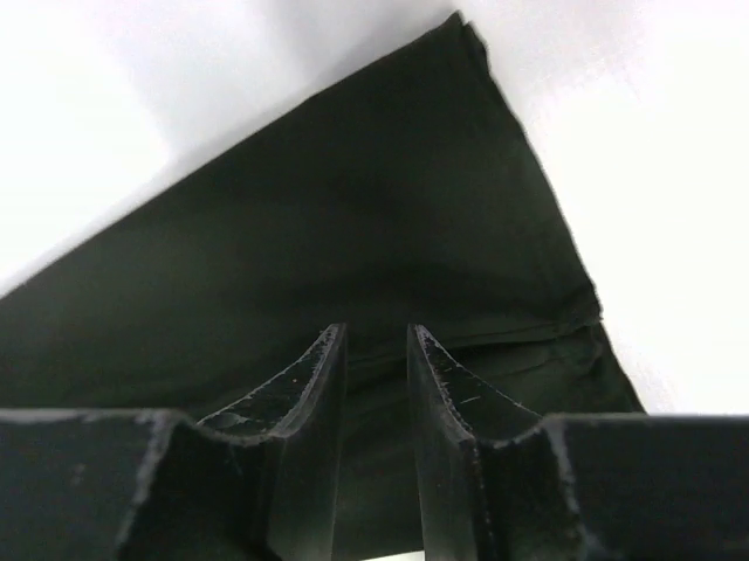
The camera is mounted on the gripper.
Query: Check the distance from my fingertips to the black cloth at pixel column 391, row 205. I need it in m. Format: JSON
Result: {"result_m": 0.071}
